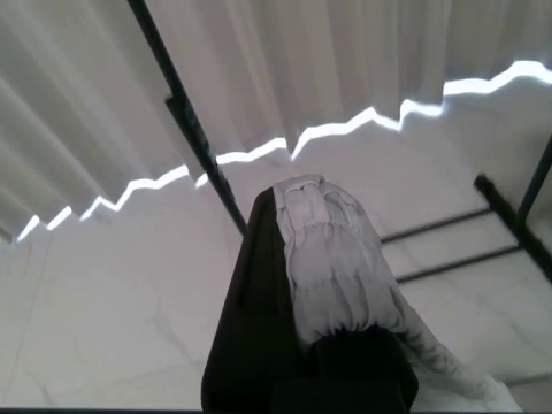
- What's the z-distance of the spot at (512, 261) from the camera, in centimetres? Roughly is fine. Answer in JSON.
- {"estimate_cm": 107}
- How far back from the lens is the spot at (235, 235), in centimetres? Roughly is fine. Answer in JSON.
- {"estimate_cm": 134}
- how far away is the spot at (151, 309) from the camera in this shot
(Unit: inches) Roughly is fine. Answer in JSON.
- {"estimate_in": 49}
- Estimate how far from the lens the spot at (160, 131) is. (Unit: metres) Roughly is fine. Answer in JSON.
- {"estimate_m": 1.40}
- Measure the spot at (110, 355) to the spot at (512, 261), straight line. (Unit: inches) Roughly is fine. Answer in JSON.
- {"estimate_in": 49}
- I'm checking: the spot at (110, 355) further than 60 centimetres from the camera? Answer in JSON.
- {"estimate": true}
